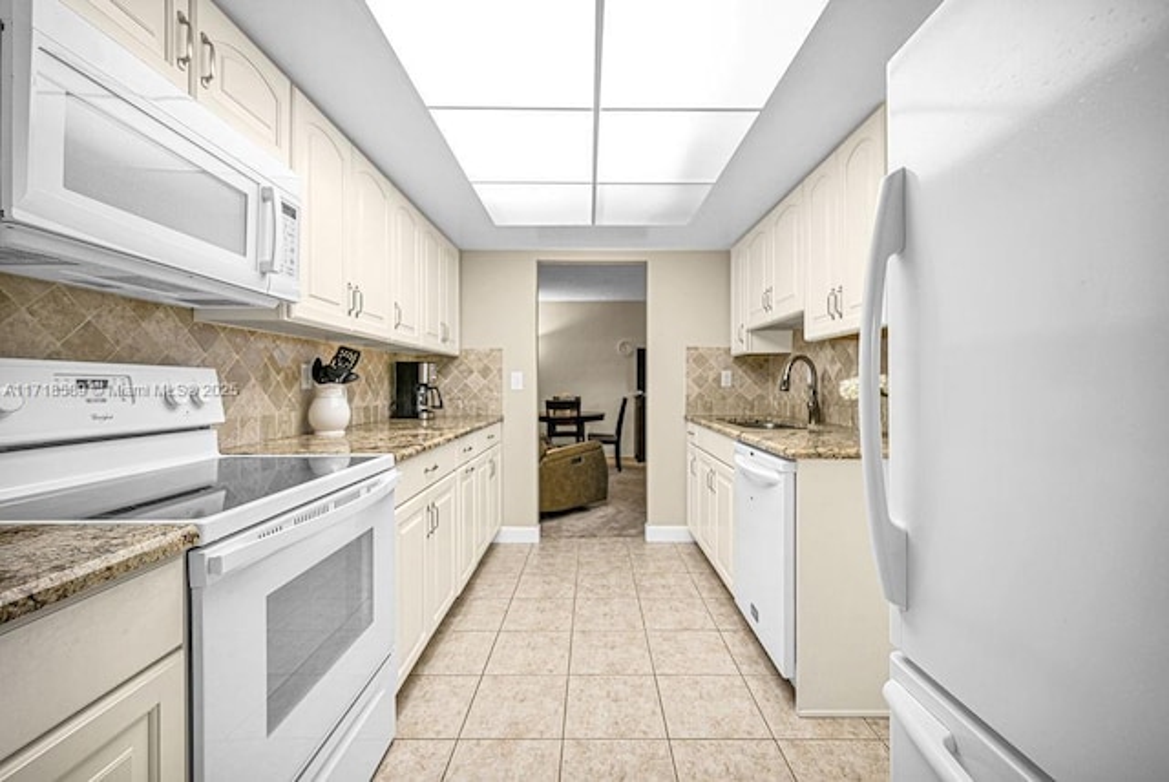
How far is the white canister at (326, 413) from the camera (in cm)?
237.4
